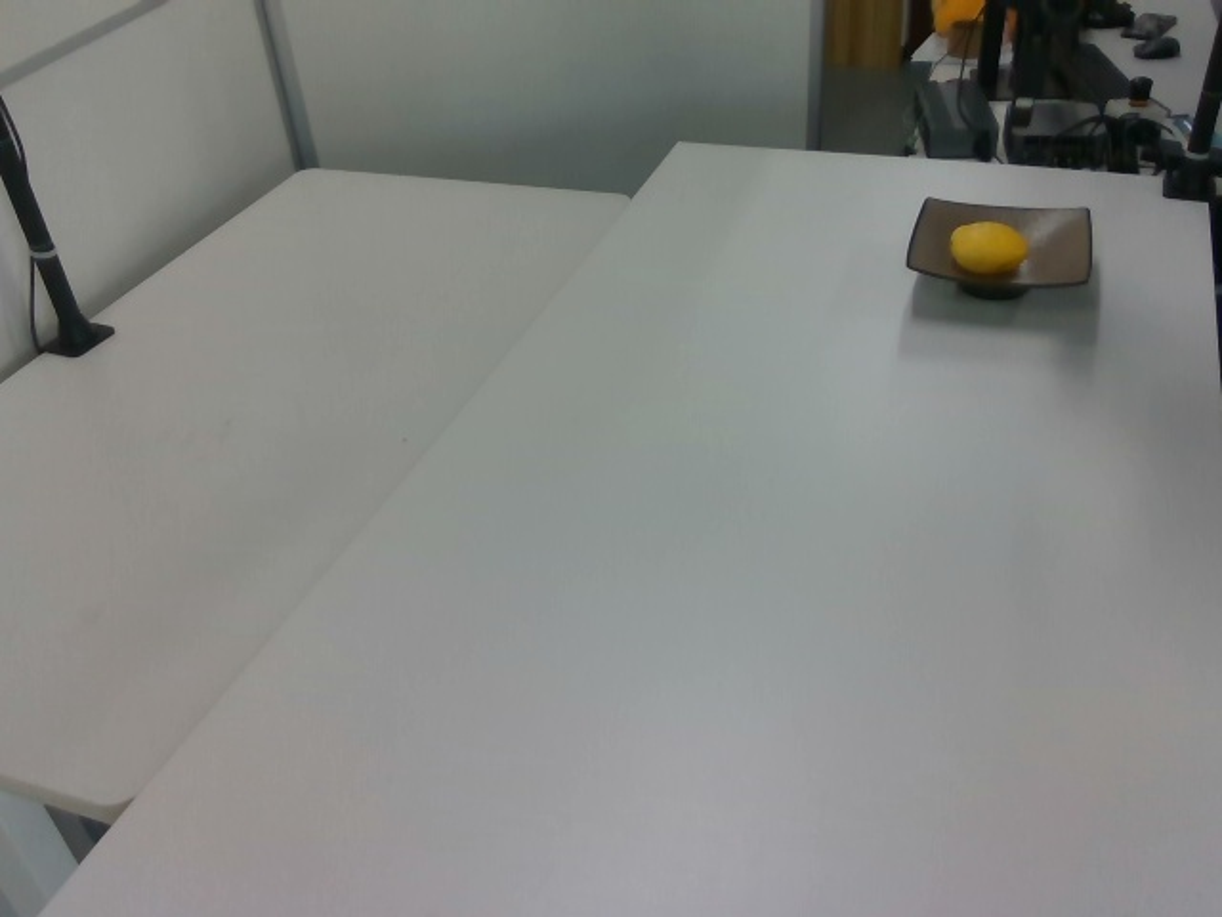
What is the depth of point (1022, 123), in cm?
123.2
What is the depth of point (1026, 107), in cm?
121.9
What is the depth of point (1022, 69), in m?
1.178
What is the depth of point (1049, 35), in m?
1.198
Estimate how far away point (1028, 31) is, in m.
1.182
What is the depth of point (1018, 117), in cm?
123.0
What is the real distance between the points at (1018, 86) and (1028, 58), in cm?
2.9
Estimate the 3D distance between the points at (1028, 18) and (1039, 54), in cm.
4.4
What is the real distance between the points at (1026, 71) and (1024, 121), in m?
0.064
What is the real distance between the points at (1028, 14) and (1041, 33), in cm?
2.4
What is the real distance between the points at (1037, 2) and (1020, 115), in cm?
11.4
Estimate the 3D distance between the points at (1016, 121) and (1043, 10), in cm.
11.3
